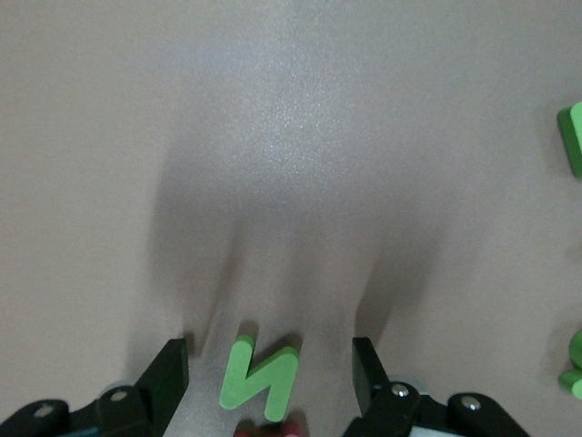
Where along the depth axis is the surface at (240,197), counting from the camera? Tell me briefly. Somewhere near 0.165 m.
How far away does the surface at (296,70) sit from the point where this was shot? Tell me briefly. The depth is 0.156 m.
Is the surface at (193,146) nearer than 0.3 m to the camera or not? yep
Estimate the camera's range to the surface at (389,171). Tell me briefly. About 0.162 m from the camera.
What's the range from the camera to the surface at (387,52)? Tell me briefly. 0.154 m.
